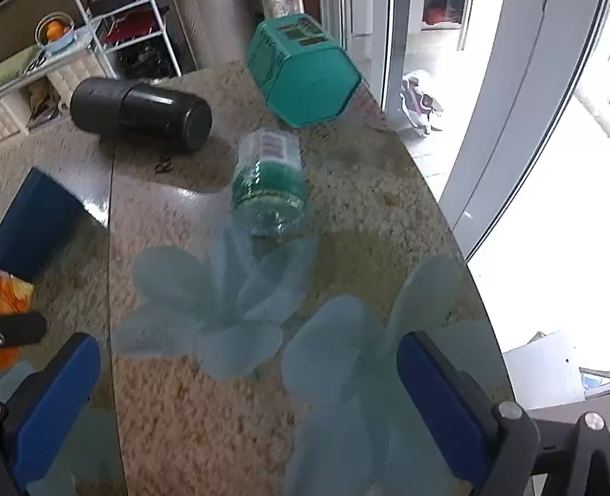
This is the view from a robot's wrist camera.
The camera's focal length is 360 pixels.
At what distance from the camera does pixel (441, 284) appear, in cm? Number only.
29.2

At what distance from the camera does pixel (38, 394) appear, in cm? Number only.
6.6

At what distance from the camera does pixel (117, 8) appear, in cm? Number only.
108.7

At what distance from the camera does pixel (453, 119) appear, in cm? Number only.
137.6

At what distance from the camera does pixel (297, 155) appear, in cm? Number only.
29.9

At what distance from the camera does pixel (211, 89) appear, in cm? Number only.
42.4

